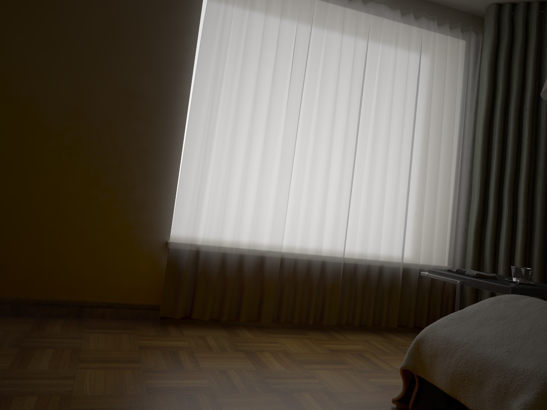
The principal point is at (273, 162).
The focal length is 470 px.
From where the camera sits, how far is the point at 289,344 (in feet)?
8.77

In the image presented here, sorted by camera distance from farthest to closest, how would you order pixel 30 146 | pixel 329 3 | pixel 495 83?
1. pixel 495 83
2. pixel 329 3
3. pixel 30 146

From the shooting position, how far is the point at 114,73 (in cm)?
284

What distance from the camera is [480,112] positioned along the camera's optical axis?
3530 mm

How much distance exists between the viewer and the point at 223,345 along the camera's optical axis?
99.1 inches

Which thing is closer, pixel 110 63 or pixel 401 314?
pixel 110 63

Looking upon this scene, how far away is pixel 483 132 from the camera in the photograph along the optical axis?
3.48 metres

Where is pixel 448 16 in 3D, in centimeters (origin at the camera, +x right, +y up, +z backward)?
(137, 114, -368)

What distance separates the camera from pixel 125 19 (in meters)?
2.88

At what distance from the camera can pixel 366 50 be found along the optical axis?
3.31 meters

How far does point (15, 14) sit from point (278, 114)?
164 centimetres

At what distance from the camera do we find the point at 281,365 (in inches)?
90.3

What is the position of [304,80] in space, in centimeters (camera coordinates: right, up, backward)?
(20, 55, -314)

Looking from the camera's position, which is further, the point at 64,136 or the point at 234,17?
the point at 234,17

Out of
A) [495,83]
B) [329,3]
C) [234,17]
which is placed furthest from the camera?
[495,83]

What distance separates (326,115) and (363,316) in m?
1.40

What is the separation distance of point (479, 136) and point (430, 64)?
647 mm

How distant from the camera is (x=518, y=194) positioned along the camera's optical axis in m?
3.33

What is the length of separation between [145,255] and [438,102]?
7.67 ft

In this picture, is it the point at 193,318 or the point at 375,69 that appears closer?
the point at 193,318

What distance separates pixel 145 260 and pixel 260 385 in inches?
45.5

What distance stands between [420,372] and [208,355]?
1.03 meters

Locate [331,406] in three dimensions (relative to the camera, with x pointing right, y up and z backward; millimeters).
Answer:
(233, -972, -1880)
